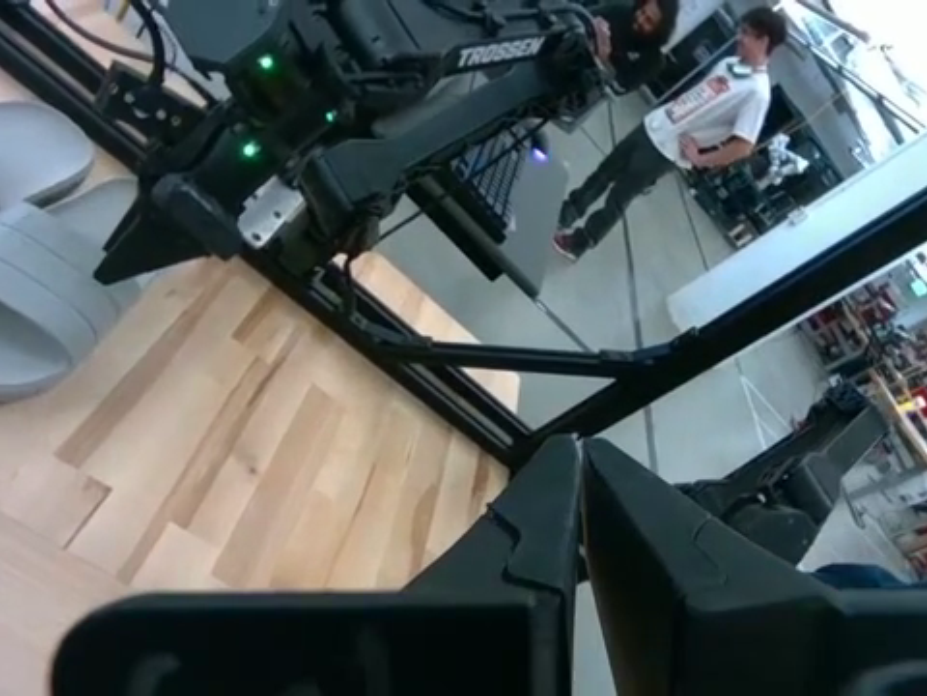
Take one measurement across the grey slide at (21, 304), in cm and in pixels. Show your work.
True span: about 12.3 cm
Opposite edges: (0, 210), (42, 391)
Apparent span = sqrt((42 - 0)^2 + (391 - 210)^2) = 186 px
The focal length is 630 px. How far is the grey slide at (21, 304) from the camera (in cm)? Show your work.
Depth = focal length * true span / apparent span = 630 * 12.3 / 186 = 41.7 cm
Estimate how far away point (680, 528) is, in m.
0.07
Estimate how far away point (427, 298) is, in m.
0.85
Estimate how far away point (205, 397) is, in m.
0.53
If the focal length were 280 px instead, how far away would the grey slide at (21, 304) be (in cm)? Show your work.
Depth = focal length * true span / apparent span = 280 * 12.3 / 186 = 18.5 cm
